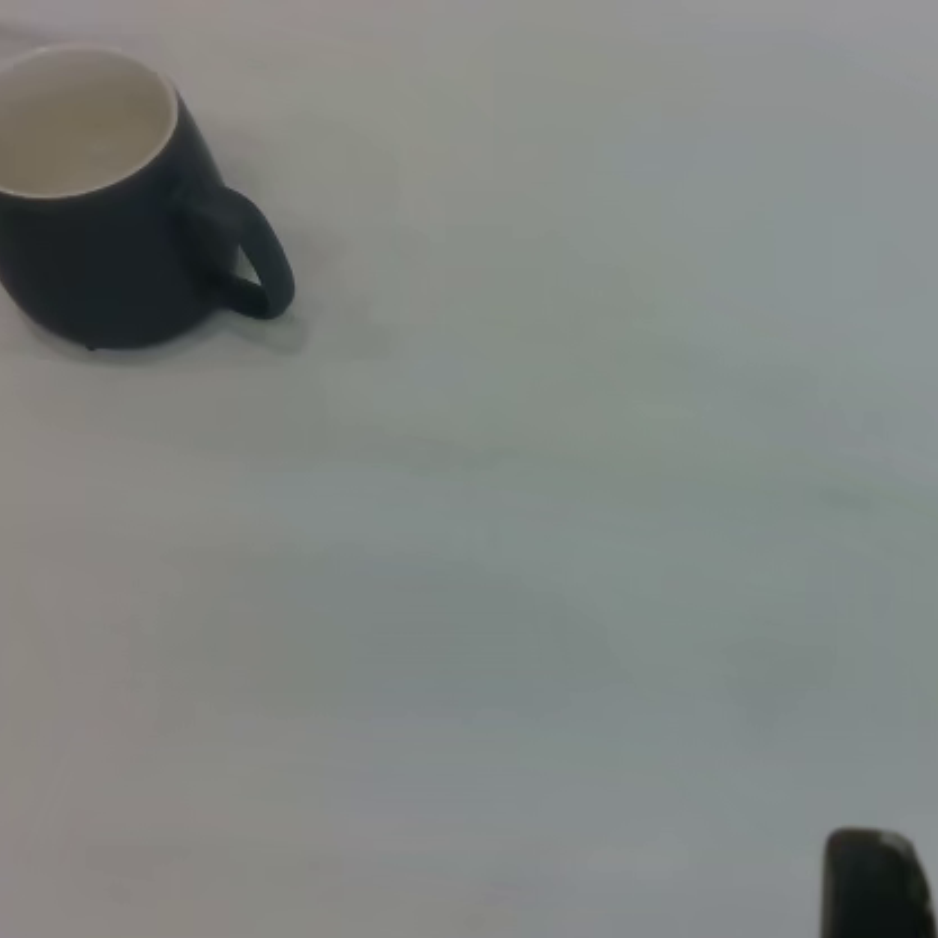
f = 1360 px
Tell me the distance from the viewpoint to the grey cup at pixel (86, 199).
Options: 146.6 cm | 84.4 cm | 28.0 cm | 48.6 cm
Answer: 48.6 cm
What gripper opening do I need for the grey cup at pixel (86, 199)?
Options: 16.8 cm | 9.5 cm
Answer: 9.5 cm
